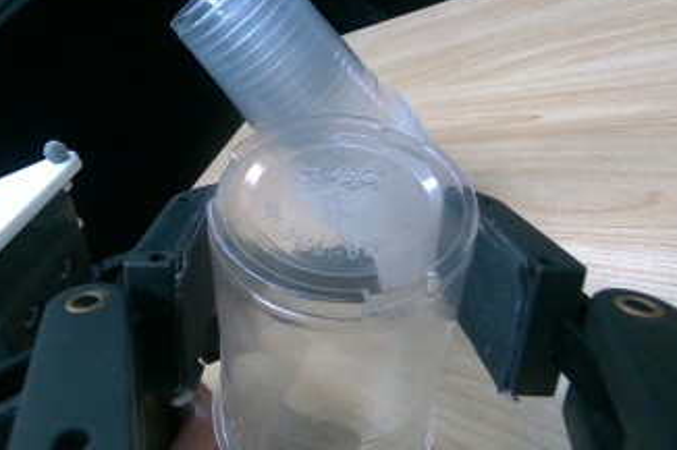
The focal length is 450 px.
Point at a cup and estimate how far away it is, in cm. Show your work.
Pixel: (339, 233)
Edges: (214, 283), (462, 283)
Apparent size = 462 - 214 = 248 px
Physical size: about 4.8 cm
Distance from the camera = focal length * physical size / apparent size = 450 * 4.8 / 248 = 8.7 cm
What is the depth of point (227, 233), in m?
0.09
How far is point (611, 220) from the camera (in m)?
0.21
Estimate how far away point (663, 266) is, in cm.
18.1
